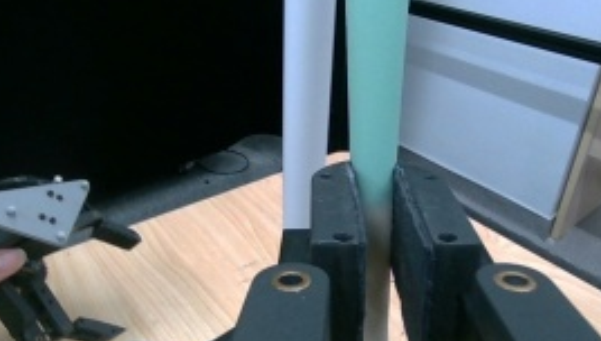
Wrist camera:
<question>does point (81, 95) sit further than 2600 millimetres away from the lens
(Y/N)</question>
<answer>N</answer>
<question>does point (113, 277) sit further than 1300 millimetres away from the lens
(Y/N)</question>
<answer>N</answer>
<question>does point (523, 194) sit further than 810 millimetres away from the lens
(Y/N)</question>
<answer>Y</answer>
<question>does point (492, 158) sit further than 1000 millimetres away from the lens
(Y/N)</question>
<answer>Y</answer>
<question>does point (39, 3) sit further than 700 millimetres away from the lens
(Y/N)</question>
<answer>Y</answer>
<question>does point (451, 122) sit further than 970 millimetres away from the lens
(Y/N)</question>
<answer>Y</answer>
